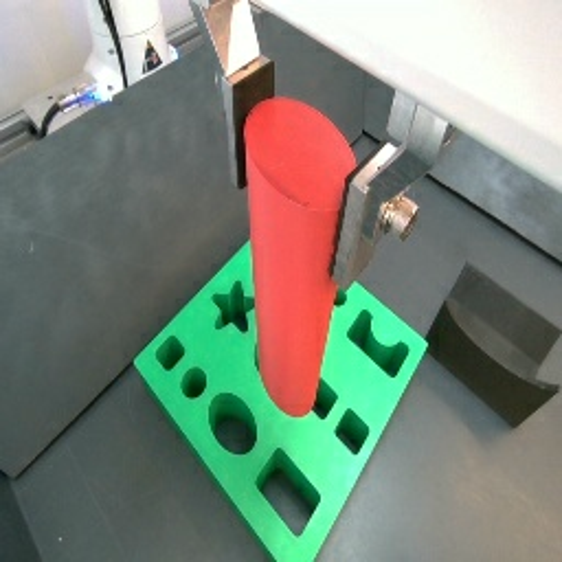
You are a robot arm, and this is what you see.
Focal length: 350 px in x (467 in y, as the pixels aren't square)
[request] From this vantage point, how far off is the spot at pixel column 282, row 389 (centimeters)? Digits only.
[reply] 22.3
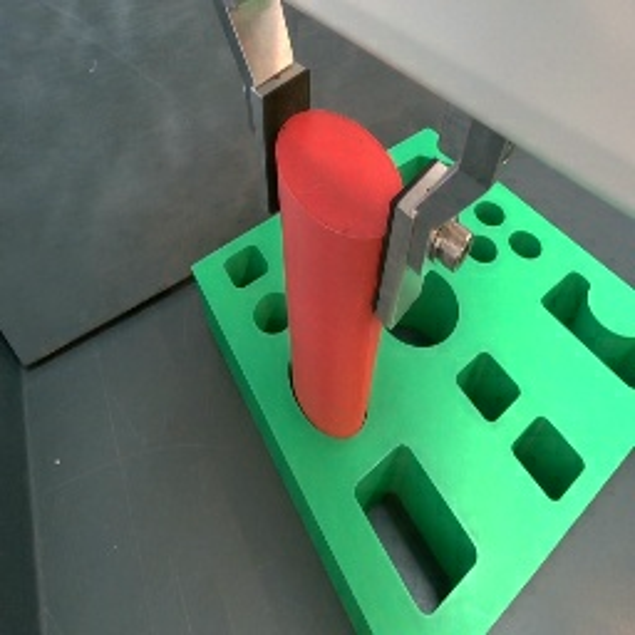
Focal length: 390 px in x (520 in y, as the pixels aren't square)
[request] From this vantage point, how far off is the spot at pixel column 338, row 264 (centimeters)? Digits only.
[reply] 12.6
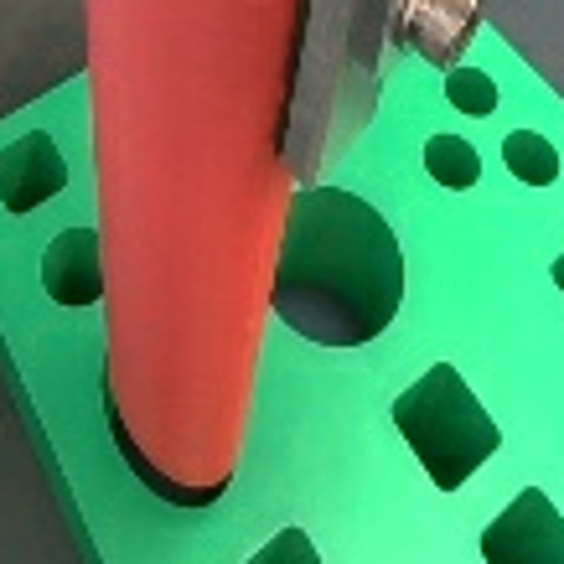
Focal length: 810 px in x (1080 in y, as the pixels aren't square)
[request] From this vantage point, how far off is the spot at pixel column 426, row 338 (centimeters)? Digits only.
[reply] 29.4
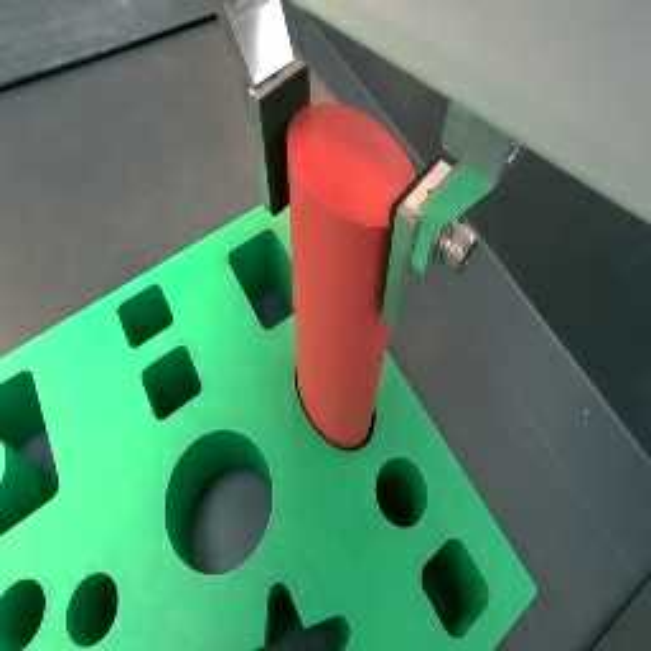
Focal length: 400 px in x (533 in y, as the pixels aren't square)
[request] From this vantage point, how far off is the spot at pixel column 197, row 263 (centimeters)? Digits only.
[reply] 25.1
